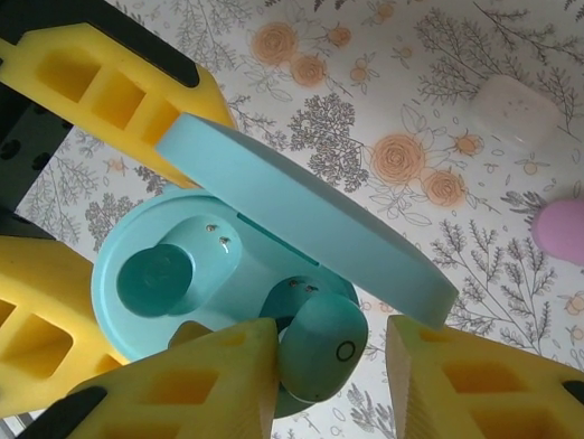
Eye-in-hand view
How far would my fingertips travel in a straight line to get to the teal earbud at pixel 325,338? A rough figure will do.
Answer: 10 mm
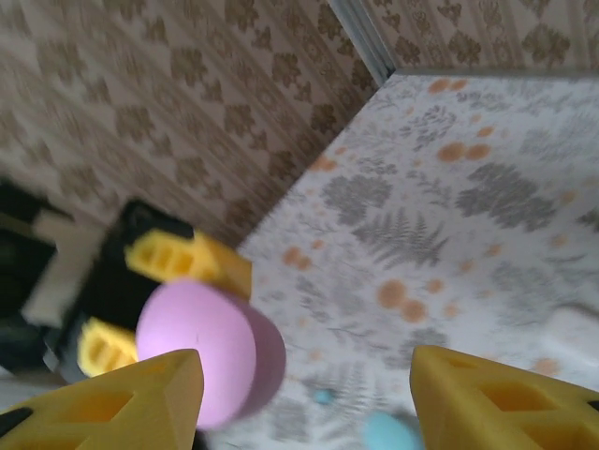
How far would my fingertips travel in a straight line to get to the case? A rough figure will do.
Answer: 41 mm
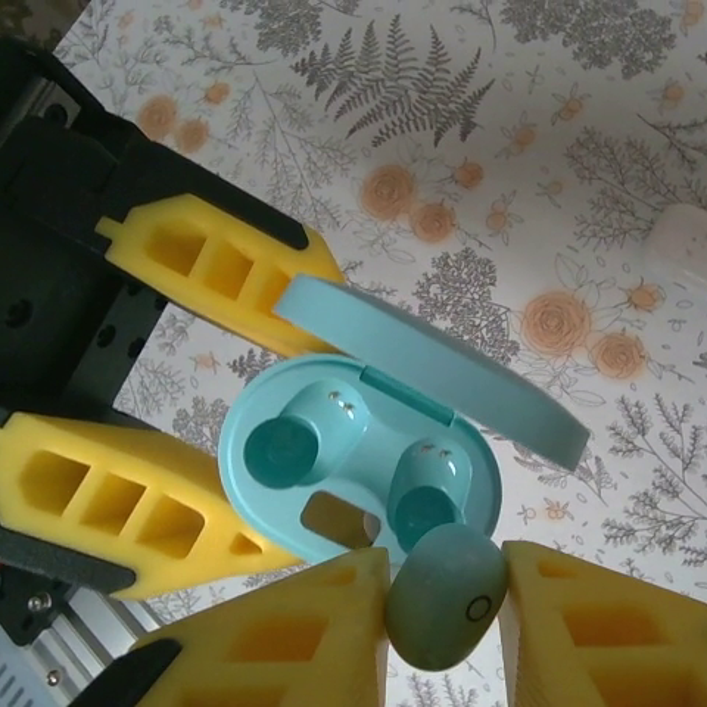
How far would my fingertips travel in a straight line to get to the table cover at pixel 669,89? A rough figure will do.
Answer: 366 mm
